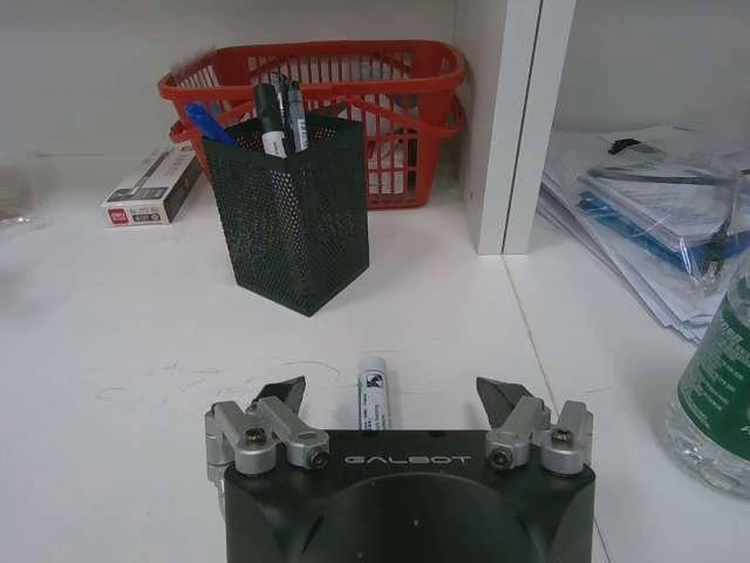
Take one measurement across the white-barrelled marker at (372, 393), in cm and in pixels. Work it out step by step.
Actual size ≈ 1.5 cm
Edges: (358, 394), (388, 392)
Size in pixels = √((388 - 358)² + (394 - 392)²) = 30 px
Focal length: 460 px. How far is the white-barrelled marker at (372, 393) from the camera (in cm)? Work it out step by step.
Depth = focal length · actual size / size in pixels = 460 · 1.5 / 30 = 23.0 cm
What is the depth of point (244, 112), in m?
0.34
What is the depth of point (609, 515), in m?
0.19
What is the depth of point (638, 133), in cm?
48.2
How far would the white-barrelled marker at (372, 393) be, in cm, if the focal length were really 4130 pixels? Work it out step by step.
Depth = focal length · actual size / size in pixels = 4130 · 1.5 / 30 = 206.5 cm
